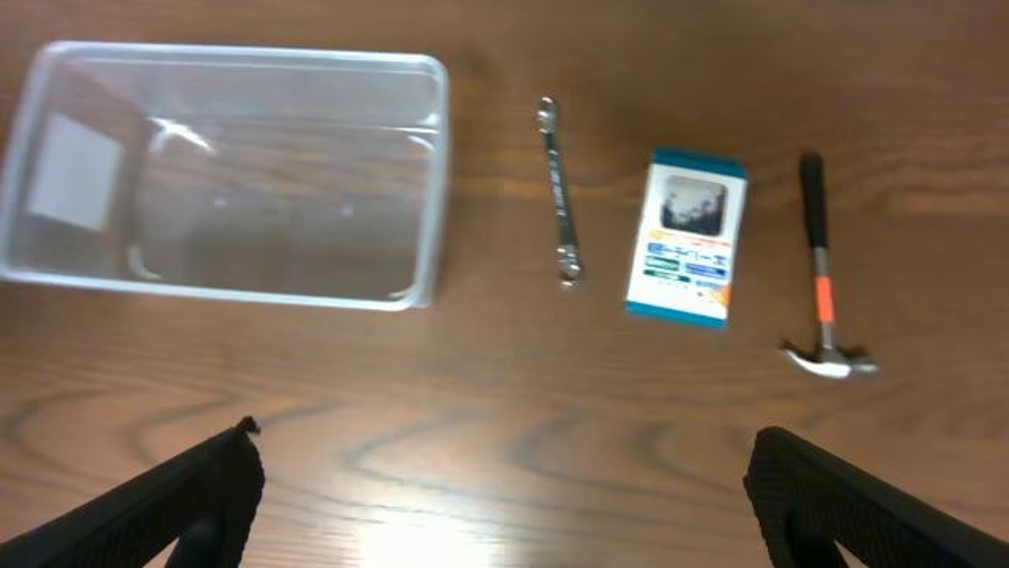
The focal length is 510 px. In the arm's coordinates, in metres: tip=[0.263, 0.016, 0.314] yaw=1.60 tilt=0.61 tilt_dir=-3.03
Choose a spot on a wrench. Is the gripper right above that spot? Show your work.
Wrench: at (569, 262)
Going straight down, the gripper lands at: (523, 397)
Gap right in the image: about 0.038 m
Gap up in the image: about 0.111 m
Image right, in the arm's axes = (cos(yaw), sin(yaw)) = (cos(1.60), sin(1.60)) = (-0.029, 1.000)
Image up, in the arm's axes = (-sin(yaw), cos(yaw)) = (-1.000, -0.029)
Move = gap right * image right + gap up * image up = 0.038 * (-0.029, 1.000) + 0.111 * (-1.000, -0.029) = (-0.112, 0.035) m
New position = tip + move = (0.263, 0.016) + (-0.112, 0.035) = (0.151, 0.051) m
Length of the move = sqrt((-0.112)^2 + 0.035^2) = 0.117 m
Lined up (within 0.02 m)? 0.117 >= 0.02, so no
